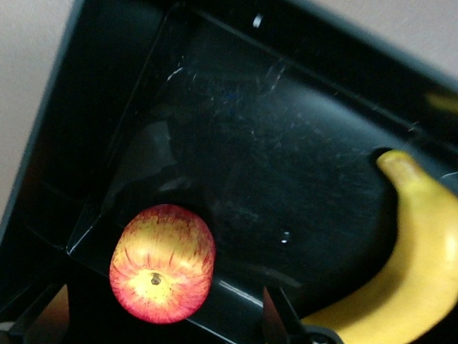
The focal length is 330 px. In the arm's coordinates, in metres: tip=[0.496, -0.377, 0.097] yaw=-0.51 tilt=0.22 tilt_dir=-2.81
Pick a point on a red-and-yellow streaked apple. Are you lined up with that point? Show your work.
Red-and-yellow streaked apple: pixel (162, 264)
Spot straight below the gripper: (177, 268)
Gap right in the image ≈ -0.010 m
Gap up in the image ≈ 0.003 m
Image right, in the arm's axes = (cos(yaw), sin(yaw)) = (cos(-0.51), sin(-0.51)) = (0.873, -0.488)
Image up, in the arm's axes = (-sin(yaw), cos(yaw)) = (0.488, 0.873)
Move = gap right × image right + gap up × image up = -0.010 × (0.873, -0.488) + 0.003 × (0.488, 0.873) = (-0.007, 0.007) m
Goal = tip + move = (0.496, -0.377) + (-0.007, 0.007) = (0.489, -0.370) m
Distance to move = √((-0.007)² + 0.007²) = 0.010 m
Lined up (within 0.02 m)? 0.010 < 0.02, so yes
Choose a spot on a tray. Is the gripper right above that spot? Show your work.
Tray: pixel (277, 140)
Spot straight below the gripper: (177, 268)
Gap right in the image ≈ 0.061 m
Gap up in the image ≈ 0.067 m
Image right, in the arm's axes = (cos(yaw), sin(yaw)) = (cos(-0.51), sin(-0.51)) = (0.873, -0.488)
Image up, in the arm's axes = (-sin(yaw), cos(yaw)) = (0.488, 0.873)
Move = gap right × image right + gap up × image up = 0.061 × (0.873, -0.488) + 0.067 × (0.488, 0.873) = (0.086, 0.029) m
Goal = tip + move = (0.496, -0.377) + (0.086, 0.029) = (0.582, -0.348) m
Distance to move = √(0.086² + 0.029²) = 0.091 m
Lined up (within 0.02 m)? 0.091 ≥ 0.02, so no
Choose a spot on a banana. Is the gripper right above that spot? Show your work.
Banana: pixel (416, 269)
Spot straight below the gripper: (177, 268)
Gap right in the image ≈ 0.146 m
Gap up in the image ≈ -0.009 m
Image right, in the arm's axes = (cos(yaw), sin(yaw)) = (cos(-0.51), sin(-0.51)) = (0.873, -0.488)
Image up, in the arm's axes = (-sin(yaw), cos(yaw)) = (0.488, 0.873)
Move = gap right × image right + gap up × image up = 0.146 × (0.873, -0.488) + (-0.009) × (0.488, 0.873) = (0.123, -0.079) m
Goal = tip + move = (0.496, -0.377) + (0.123, -0.079) = (0.619, -0.456) m
Distance to move = √(0.123² + (-0.079)²) = 0.146 m
Lined up (within 0.02 m)? 0.146 ≥ 0.02, so no
